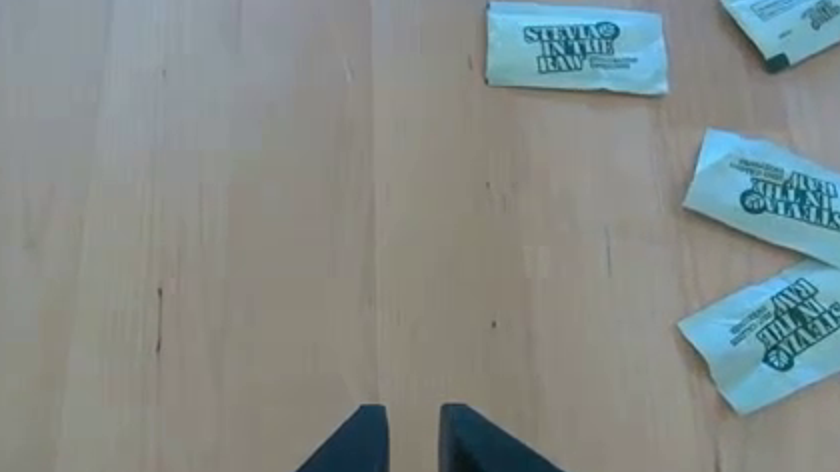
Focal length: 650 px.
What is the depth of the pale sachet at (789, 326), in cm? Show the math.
Physical size ≈ 3.3 cm
Edge pixels: (768, 280), (815, 381)
Size in pixels = √((815 - 768)² + (381 - 280)²) = 111 px
Distance from the camera = focal length × physical size / size in pixels = 650 × 3.3 / 111 = 19.3 cm
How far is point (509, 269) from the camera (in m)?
0.203
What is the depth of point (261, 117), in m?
0.219
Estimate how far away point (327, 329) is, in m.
0.197
